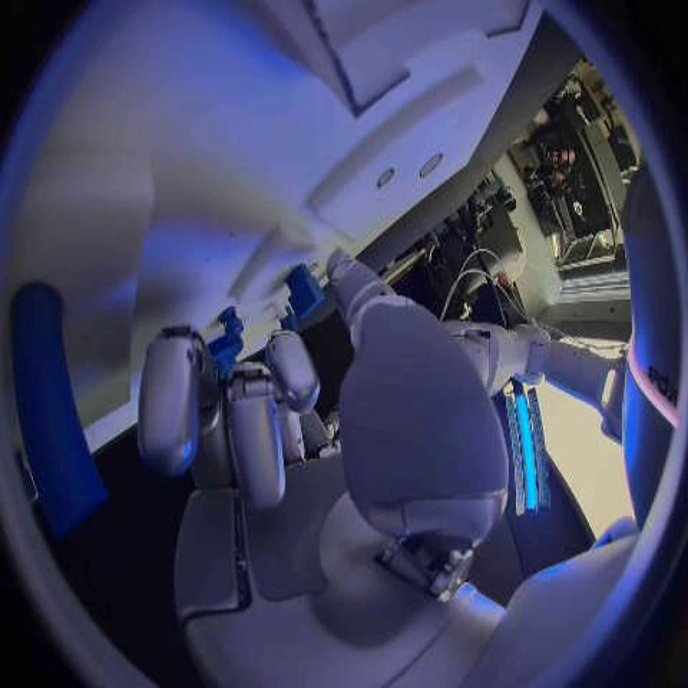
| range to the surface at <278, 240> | 97 mm. |
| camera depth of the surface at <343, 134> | 63 mm. |
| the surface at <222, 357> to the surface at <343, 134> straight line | 166 mm. |
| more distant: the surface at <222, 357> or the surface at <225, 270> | The surface at <222, 357>. |
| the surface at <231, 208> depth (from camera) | 62 mm. |
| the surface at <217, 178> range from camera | 47 mm. |
